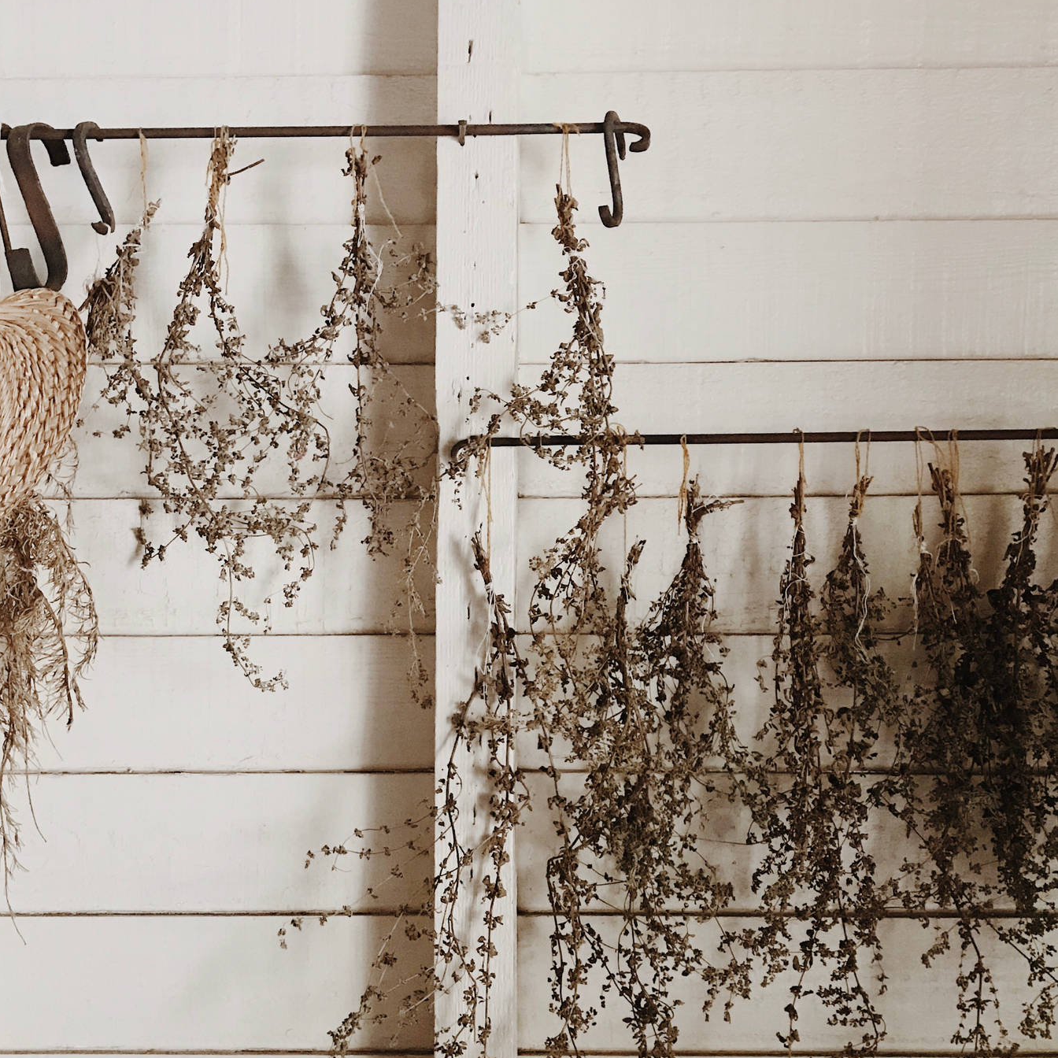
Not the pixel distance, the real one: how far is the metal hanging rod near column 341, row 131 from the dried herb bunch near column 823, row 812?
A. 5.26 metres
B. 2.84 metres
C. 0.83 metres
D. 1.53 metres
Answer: C. 0.83 metres
